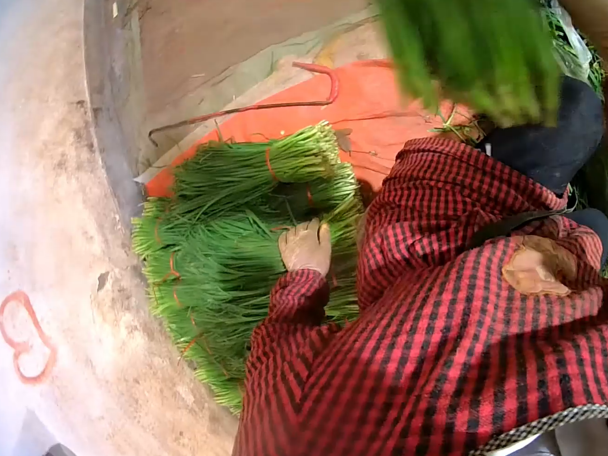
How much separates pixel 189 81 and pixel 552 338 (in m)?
1.03

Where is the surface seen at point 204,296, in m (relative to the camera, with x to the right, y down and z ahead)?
(-0.246, 0.163, 0.650)

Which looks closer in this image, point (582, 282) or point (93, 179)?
point (582, 282)

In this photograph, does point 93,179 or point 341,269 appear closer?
point 341,269

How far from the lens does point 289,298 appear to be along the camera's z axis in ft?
1.46

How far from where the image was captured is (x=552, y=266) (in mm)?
179

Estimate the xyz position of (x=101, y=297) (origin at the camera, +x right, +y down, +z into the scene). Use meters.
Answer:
(-0.609, 0.194, 0.668)

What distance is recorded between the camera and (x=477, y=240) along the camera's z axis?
0.870ft

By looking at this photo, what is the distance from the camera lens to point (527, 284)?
0.15 meters

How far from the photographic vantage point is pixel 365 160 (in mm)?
698

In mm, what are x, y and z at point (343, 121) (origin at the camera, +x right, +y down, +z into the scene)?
(95, -271, 680)

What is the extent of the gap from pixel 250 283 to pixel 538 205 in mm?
554

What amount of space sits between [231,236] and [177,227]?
18.1cm

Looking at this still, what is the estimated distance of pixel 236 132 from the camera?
2.535ft

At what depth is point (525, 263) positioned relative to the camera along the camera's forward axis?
0.18m

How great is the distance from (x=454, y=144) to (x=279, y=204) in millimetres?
448

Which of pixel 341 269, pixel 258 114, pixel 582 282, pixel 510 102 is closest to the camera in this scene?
pixel 510 102

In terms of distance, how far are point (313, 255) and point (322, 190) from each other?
0.19 metres

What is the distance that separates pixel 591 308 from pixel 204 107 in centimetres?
96.8

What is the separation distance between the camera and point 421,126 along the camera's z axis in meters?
0.64

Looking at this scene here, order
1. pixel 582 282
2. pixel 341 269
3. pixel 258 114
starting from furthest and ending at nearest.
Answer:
1. pixel 258 114
2. pixel 341 269
3. pixel 582 282

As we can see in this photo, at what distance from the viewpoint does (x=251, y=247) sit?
24.36 inches
